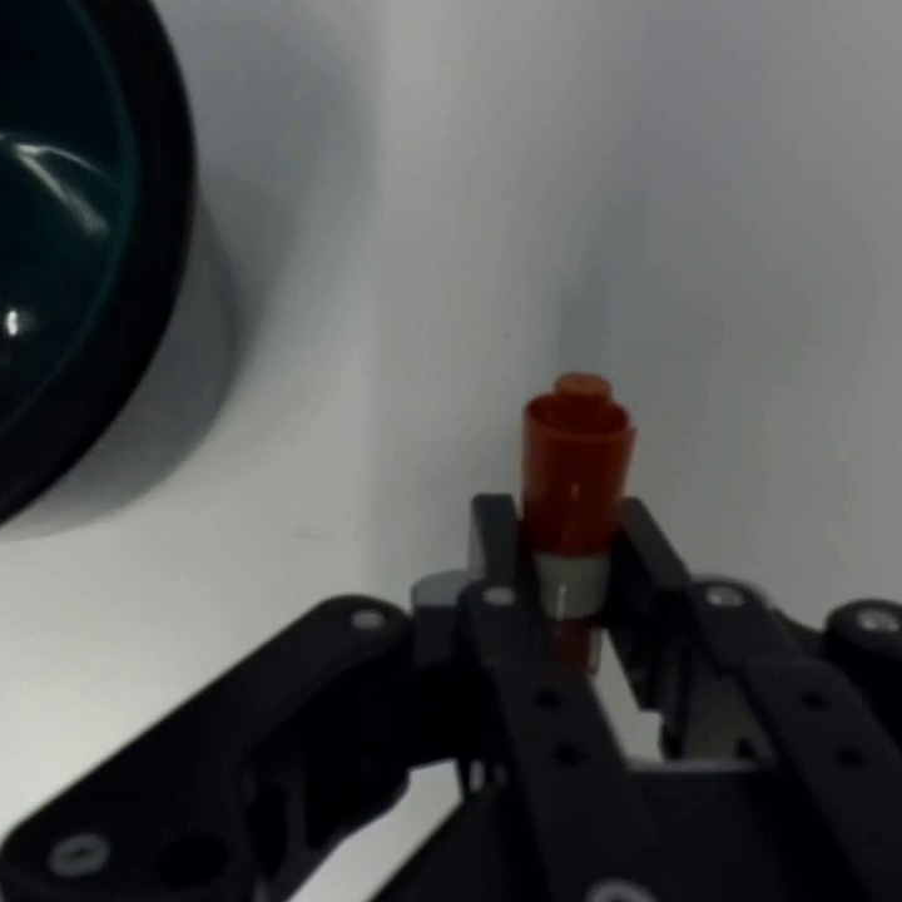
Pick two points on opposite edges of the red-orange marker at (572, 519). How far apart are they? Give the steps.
True span ≈ 1.5 cm
Opposite edges: (524, 510), (615, 527)
Span in pixels = √((615 - 524)² + (527 - 510)²) = 93 px
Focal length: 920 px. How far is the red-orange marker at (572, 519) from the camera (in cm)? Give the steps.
Distance = focal length × true span / span in pixels = 920 × 1.5 / 93 = 14.8 cm
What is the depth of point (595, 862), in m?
0.07
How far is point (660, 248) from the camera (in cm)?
22.4
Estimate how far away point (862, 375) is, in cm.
22.5
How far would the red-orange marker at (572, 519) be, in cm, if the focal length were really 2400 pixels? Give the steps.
Distance = focal length × true span / span in pixels = 2400 × 1.5 / 93 = 38.7 cm
